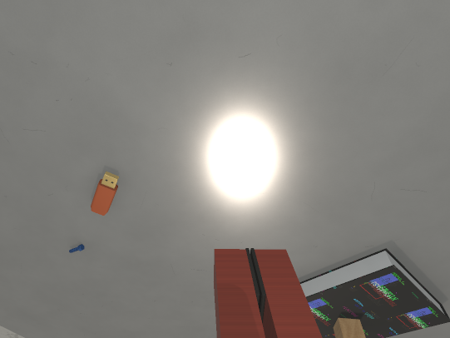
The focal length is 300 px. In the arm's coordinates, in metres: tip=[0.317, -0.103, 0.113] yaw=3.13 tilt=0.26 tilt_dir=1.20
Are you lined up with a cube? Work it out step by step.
Cube: pixel (349, 334)
Spot straight below the gripper: (243, 129)
Offset right in the image ≈ 0.129 m
Offset up in the image ≈ -0.219 m
Image right, in the arm's axes = (cos(yaw), sin(yaw)) = (cos(3.13), sin(3.13)) = (-1.000, 0.012)
Image up, in the arm's axes = (-sin(yaw), cos(yaw)) = (-0.012, -1.000)
Move = offset right × image right + offset up × image up = 0.129 × (-1.000, 0.012) + (-0.219) × (-0.012, -1.000) = (-0.126, 0.221) m
Target = tip + move = (0.317, -0.103) + (-0.126, 0.221) = (0.191, 0.118) m
Distance to move = √((-0.126)² + 0.221²) = 0.254 m
Lined up (within 0.02 m)? 0.254 ≥ 0.02, so no
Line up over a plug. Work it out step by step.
Plug: pixel (105, 194)
Spot straight below the gripper: (243, 129)
Offset right in the image ≈ -0.115 m
Offset up in the image ≈ -0.065 m
Image right, in the arm's axes = (cos(yaw), sin(yaw)) = (cos(3.13), sin(3.13)) = (-1.000, 0.012)
Image up, in the arm's axes = (-sin(yaw), cos(yaw)) = (-0.012, -1.000)
Move = offset right × image right + offset up × image up = -0.115 × (-1.000, 0.012) + (-0.065) × (-0.012, -1.000) = (0.116, 0.064) m
Target = tip + move = (0.317, -0.103) + (0.116, 0.064) = (0.433, -0.039) m
Distance to move = √(0.116² + 0.064²) = 0.132 m
Lined up already (within 0.02 m)? 0.132 ≥ 0.02, so no
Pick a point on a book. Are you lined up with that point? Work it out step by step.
Book: pixel (372, 299)
Spot straight below the gripper: (243, 129)
Offset right in the image ≈ 0.143 m
Offset up in the image ≈ -0.177 m
Image right, in the arm's axes = (cos(yaw), sin(yaw)) = (cos(3.13), sin(3.13)) = (-1.000, 0.012)
Image up, in the arm's axes = (-sin(yaw), cos(yaw)) = (-0.012, -1.000)
Move = offset right × image right + offset up × image up = 0.143 × (-1.000, 0.012) + (-0.177) × (-0.012, -1.000) = (-0.141, 0.179) m
Target = tip + move = (0.317, -0.103) + (-0.141, 0.179) = (0.176, 0.076) m
Distance to move = √((-0.141)² + 0.179²) = 0.228 m
Lined up (within 0.02 m)? 0.228 ≥ 0.02, so no
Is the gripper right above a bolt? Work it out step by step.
Bolt: pixel (77, 248)
Spot straight below the gripper: (243, 129)
Offset right in the image ≈ -0.164 m
Offset up in the image ≈ -0.152 m
Image right, in the arm's axes = (cos(yaw), sin(yaw)) = (cos(3.13), sin(3.13)) = (-1.000, 0.012)
Image up, in the arm's axes = (-sin(yaw), cos(yaw)) = (-0.012, -1.000)
Move = offset right × image right + offset up × image up = -0.164 × (-1.000, 0.012) + (-0.152) × (-0.012, -1.000) = (0.166, 0.150) m
Target = tip + move = (0.317, -0.103) + (0.166, 0.150) = (0.483, 0.047) m
Distance to move = √(0.166² + 0.150²) = 0.224 m
Lined up (within 0.02 m)? 0.224 ≥ 0.02, so no
